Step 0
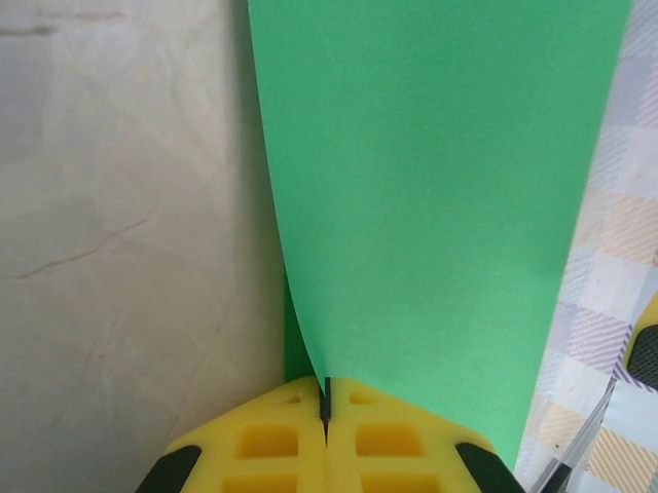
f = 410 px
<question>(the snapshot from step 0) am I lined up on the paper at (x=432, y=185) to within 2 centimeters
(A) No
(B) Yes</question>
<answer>A</answer>
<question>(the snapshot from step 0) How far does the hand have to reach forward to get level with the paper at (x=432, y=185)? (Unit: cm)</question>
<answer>2.3 centimeters</answer>
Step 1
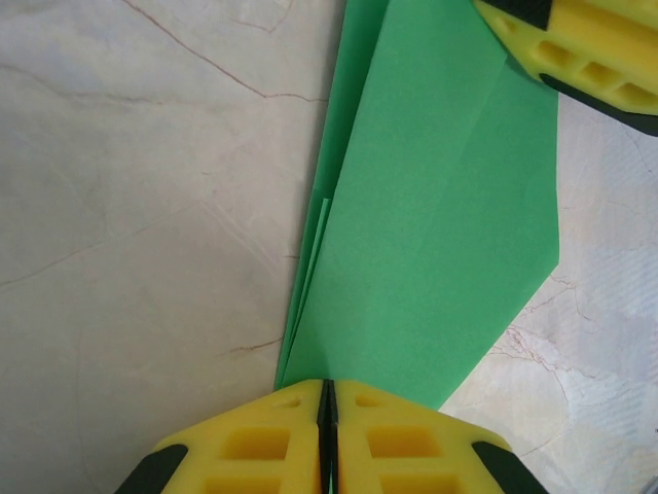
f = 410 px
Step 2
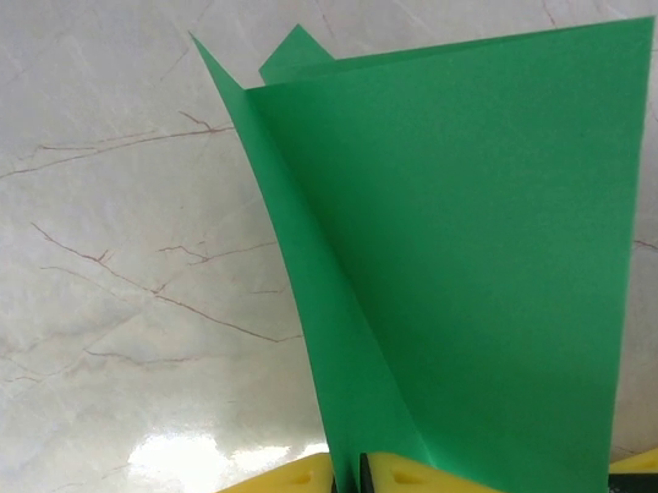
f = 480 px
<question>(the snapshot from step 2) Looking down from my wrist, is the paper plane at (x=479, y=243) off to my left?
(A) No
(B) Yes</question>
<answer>A</answer>
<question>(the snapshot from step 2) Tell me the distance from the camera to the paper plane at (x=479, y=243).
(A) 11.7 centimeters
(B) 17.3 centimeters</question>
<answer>A</answer>
